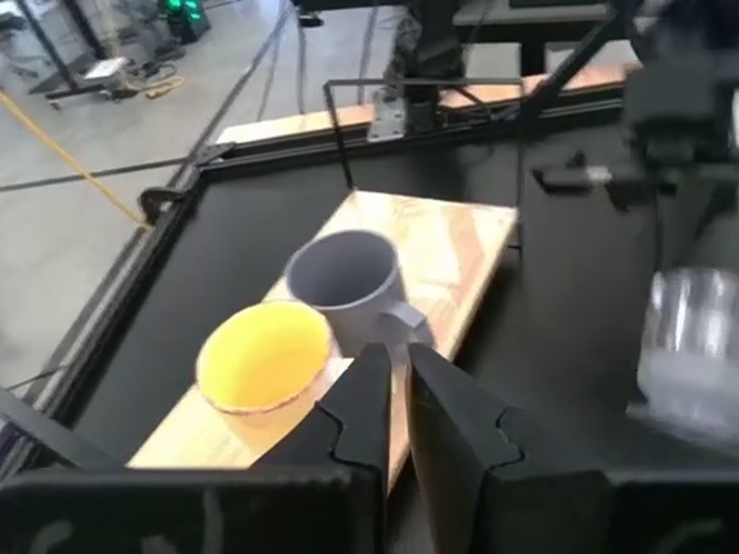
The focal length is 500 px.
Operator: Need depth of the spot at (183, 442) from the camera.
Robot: 382 mm
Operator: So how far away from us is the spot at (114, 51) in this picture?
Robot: 4010 mm
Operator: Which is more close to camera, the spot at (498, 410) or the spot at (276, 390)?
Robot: the spot at (498, 410)
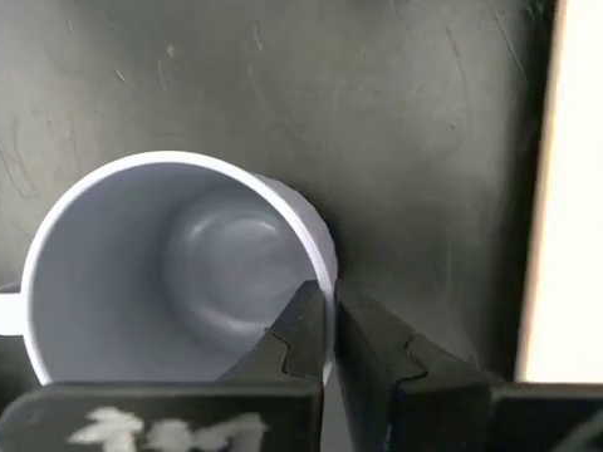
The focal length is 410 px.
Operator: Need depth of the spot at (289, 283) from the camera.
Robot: 173 mm
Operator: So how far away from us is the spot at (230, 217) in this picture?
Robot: 175 mm
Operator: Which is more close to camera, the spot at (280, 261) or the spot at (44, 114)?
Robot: the spot at (280, 261)
